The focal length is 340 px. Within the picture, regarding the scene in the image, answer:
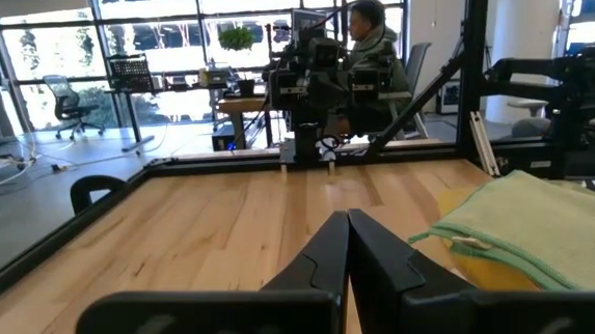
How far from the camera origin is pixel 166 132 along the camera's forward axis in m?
4.615

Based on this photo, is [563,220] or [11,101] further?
[11,101]

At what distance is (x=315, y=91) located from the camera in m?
0.550

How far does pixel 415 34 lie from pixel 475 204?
4244mm

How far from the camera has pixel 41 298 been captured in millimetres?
397

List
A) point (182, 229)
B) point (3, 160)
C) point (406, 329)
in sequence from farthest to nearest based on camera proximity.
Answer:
point (3, 160), point (182, 229), point (406, 329)

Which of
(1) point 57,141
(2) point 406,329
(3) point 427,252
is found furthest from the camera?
(1) point 57,141

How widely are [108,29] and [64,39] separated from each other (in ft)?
1.963

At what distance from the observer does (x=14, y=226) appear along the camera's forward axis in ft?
8.291

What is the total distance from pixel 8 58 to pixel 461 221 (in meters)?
5.788

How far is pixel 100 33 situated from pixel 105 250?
4.799 meters

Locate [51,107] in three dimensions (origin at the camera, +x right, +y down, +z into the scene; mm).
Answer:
(-3273, -796, 4598)

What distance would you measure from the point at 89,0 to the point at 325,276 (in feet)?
17.431

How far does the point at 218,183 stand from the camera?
2.337 ft

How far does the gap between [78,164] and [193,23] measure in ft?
7.027

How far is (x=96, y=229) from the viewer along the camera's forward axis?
21.66 inches

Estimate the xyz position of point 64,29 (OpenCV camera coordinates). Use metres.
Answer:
(-2.932, -1.739, 4.346)

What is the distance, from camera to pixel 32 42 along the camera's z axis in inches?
172.42

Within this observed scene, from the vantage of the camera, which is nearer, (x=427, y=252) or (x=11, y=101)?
(x=427, y=252)

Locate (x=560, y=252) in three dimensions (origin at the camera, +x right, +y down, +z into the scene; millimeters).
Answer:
(217, 71, 265)

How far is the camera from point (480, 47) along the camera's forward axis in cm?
68.7

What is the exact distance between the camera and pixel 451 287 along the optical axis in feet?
0.188
